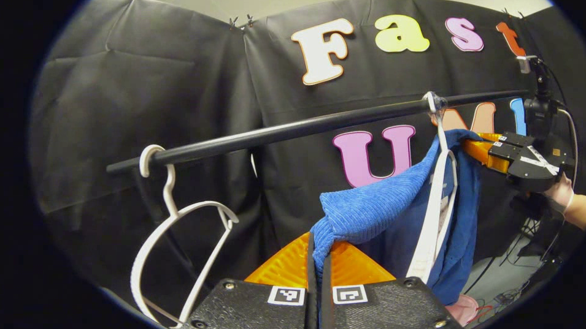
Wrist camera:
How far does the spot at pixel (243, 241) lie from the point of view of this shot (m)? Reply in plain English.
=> The spot at pixel (243, 241) lies at roughly 0.674 meters from the camera.
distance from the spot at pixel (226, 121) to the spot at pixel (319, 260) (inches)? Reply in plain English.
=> A string stretched from the spot at pixel (226, 121) to the spot at pixel (319, 260) would measure 26.5 inches.
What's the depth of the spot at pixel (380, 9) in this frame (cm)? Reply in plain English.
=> The spot at pixel (380, 9) appears at a camera distance of 51.1 centimeters.
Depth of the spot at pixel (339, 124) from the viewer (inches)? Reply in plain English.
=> The spot at pixel (339, 124) is at a depth of 7.3 inches.
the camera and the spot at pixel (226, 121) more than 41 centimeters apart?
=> Yes
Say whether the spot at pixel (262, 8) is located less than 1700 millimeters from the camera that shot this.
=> Yes
